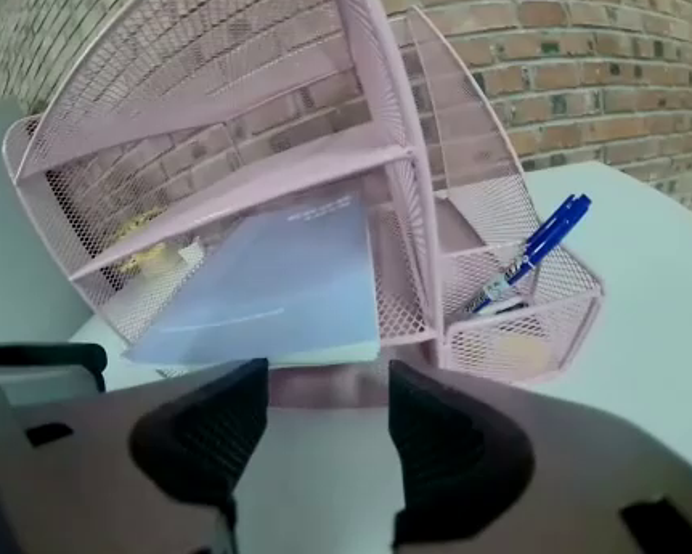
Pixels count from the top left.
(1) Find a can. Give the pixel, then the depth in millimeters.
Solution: This image doesn't seem to have a can in it.
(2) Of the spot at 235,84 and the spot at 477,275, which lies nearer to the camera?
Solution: That would be the spot at 477,275.
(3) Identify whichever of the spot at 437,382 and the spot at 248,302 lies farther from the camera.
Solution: The spot at 248,302 is farther.
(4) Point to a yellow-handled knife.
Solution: I don't see any yellow-handled knife in this image.
